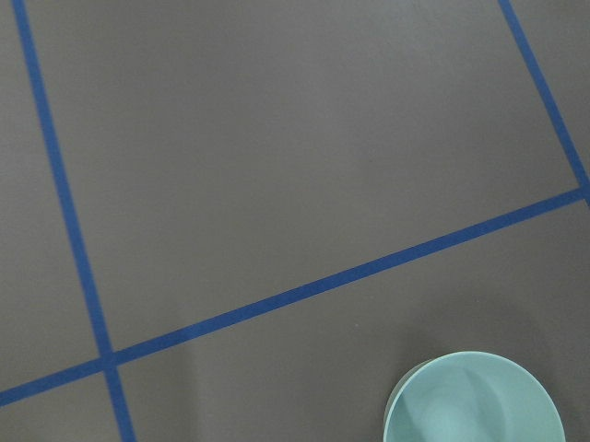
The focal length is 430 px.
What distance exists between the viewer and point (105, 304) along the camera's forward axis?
317 mm

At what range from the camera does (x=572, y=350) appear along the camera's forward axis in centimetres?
32.5

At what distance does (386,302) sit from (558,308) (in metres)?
0.133

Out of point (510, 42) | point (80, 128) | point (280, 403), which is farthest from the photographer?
point (510, 42)

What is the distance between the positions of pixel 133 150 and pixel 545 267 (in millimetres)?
335

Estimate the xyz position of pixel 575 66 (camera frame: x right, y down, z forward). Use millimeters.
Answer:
(237, -133, 361)

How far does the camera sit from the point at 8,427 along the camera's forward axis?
30.1 cm

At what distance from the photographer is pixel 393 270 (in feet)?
1.081

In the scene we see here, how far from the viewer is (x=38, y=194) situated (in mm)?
327

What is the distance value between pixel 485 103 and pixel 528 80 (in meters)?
0.044

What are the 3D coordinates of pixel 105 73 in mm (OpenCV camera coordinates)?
(-153, -121, 345)

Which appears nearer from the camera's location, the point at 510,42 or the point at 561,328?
the point at 561,328

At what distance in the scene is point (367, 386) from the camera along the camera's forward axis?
12.41 inches

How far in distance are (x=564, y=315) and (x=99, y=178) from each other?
1.227 feet

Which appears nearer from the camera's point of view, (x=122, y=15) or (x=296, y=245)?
(x=296, y=245)

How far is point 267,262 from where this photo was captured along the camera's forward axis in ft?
1.071

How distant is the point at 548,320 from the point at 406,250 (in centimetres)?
12.1

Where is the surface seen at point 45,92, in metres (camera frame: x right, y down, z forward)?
(-0.199, -0.105, 0.340)

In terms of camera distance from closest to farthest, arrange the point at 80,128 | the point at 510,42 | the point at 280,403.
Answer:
the point at 280,403, the point at 80,128, the point at 510,42

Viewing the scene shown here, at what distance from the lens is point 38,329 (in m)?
0.312

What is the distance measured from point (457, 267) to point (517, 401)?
0.104 meters

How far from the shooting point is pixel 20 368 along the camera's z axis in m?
0.308

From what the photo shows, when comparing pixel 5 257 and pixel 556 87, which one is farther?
pixel 556 87
